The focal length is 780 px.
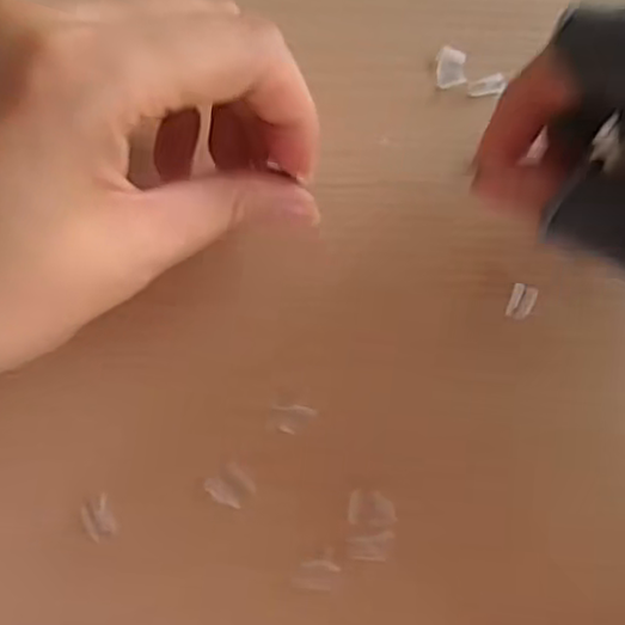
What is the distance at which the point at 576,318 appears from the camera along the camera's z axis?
0.235 m

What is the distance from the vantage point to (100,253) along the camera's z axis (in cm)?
17.9

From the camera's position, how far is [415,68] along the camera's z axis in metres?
0.245

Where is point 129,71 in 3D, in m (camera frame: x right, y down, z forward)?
(-0.036, -0.047, 0.157)

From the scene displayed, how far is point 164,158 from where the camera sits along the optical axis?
0.731 feet

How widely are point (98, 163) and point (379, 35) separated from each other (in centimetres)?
11.9

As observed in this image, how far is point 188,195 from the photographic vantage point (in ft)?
0.636

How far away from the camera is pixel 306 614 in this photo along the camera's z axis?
0.239 m

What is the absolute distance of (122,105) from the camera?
158 millimetres

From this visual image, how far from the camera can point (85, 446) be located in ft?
0.721

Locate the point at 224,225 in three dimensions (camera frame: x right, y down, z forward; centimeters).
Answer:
(-2.2, -2.2, 20.1)

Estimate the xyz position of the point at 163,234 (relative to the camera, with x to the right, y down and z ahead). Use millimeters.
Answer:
(-36, -18, 190)

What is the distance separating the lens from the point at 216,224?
0.654ft
